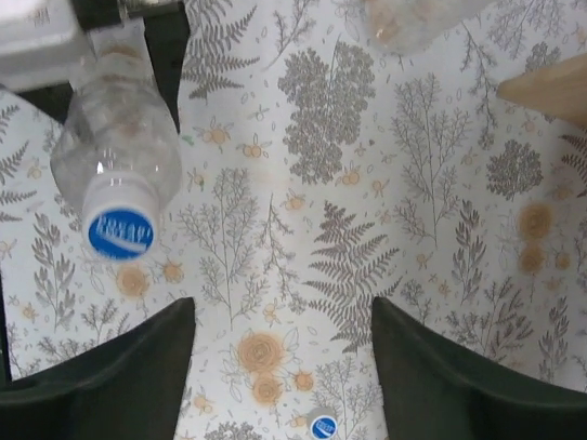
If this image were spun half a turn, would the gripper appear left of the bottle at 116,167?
Yes.
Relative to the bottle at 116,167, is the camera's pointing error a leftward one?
No.
